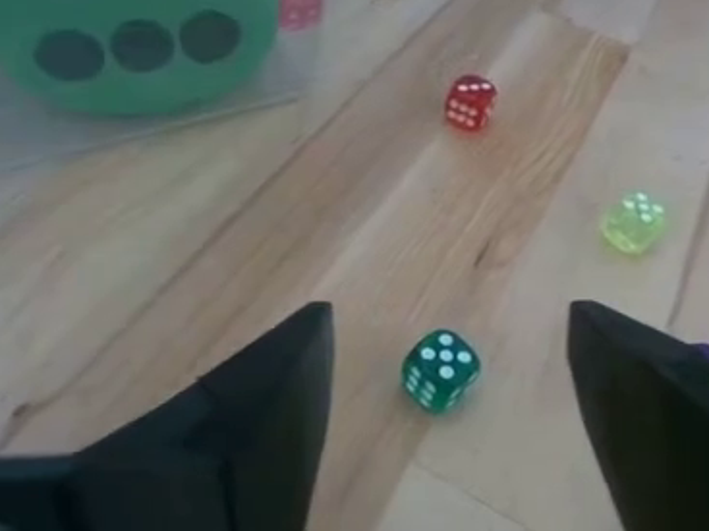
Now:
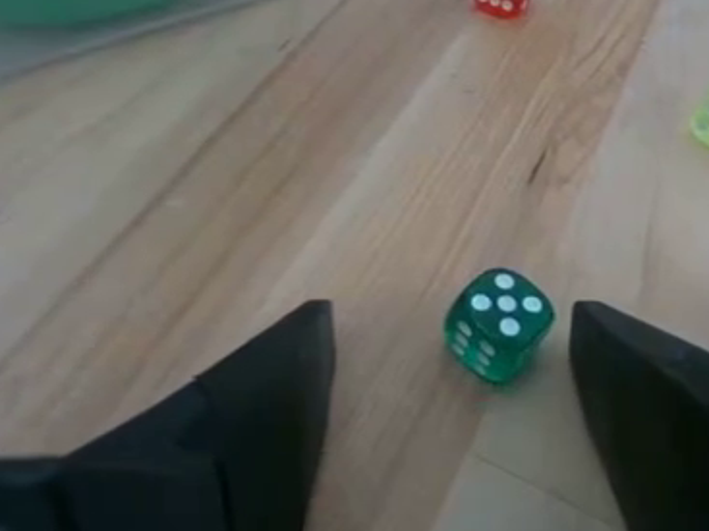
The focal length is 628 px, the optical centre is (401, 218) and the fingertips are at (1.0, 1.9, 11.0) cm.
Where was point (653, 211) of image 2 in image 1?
[566, 292]
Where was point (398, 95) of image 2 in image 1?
[381, 189]
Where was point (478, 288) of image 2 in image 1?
[426, 343]
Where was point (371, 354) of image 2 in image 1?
[348, 387]
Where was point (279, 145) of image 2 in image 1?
[287, 222]
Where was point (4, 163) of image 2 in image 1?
[76, 223]
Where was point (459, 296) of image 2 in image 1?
[413, 348]
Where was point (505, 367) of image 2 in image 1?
[442, 402]
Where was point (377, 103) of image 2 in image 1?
[364, 194]
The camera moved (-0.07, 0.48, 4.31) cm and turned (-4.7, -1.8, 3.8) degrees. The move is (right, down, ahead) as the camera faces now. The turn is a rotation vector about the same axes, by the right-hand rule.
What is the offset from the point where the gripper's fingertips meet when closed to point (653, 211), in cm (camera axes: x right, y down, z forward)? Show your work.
In image 1: (566, 292)
Lens distortion: small
With the camera's turn undone = (566, 292) rotated by (4.7, 1.8, -3.8) degrees = (589, 229)
Disparity in x = 589 - 653 = -64 px
Pixels from centre = 589 - 401 = 188 px
Depth = (focal length * move right - pixels from centre * move ahead) / disparity = (628 * (-0.07) - 188 * 4.31) / (-64) = (-43.96 - 810.28) / (-64) = -854.24 / (-64) = 13.3 cm
Right of the camera = (x - centre x) * depth / focal length = (653 - 401) * 13.3 / 628 = 5.3 cm
Down from the camera = (y - centre y) * depth / focal length = (211 - 218) * 13.3 / 628 = -0.1 cm
Offset = (right, down, depth) - fingertips = (5.3, -0.1, 13.3) - (1.0, 1.9, 11.0) = (4.3, -2.0, 2.3) cm
If I closed now, would that point be between the fingertips? no
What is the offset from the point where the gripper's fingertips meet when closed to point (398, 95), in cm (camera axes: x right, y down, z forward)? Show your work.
In image 1: (381, 189)
Lens distortion: small
With the camera's turn undone = (381, 189) rotated by (4.7, 1.8, -3.8) degrees = (397, 138)
Disparity in y = 138 - 95 = 43 px
Pixels from centre = 138 - 218 = -80 px
Depth = (focal length * move down - pixels from centre * move ahead) / disparity = (628 * 0.48 - (-80) * 4.31) / 43 = (301.44 - (-344.8)) / 43 = 646.24 / 43 = 15.0 cm
Right of the camera = (x - centre x) * depth / focal length = (398 - 401) * 15.0 / 628 = -0.1 cm
Down from the camera = (y - centre y) * depth / focal length = (95 - 218) * 15.0 / 628 = -2.9 cm
Offset = (right, down, depth) - fingertips = (-0.1, -2.9, 15.0) - (1.0, 1.9, 11.0) = (-1.1, -4.8, 4.0) cm
If I closed now, would that point be between the fingertips? no
